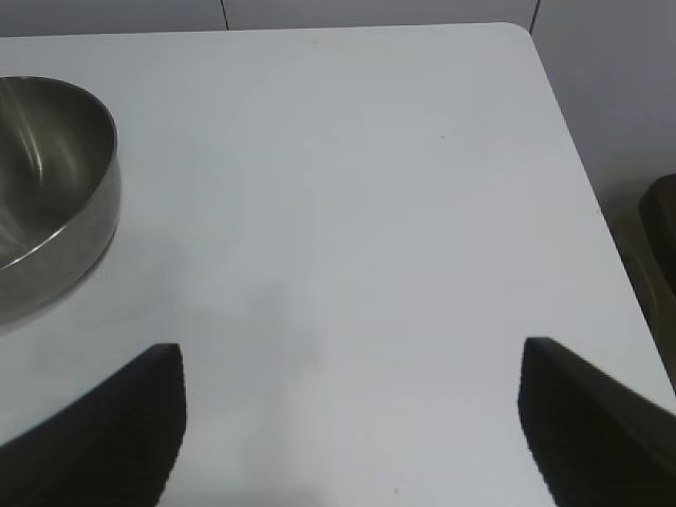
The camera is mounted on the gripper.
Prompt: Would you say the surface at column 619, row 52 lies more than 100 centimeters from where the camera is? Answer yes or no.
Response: No

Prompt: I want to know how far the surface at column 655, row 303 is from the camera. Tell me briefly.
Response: Maybe 76.9 centimeters.

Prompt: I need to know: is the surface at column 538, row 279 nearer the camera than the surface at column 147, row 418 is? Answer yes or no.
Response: No

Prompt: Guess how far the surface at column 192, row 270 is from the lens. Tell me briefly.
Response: The depth is 42.3 centimeters.

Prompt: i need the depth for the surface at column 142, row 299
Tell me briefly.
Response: I'd say 40.6 centimeters.

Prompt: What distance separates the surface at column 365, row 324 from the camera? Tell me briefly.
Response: About 39.1 centimeters from the camera.

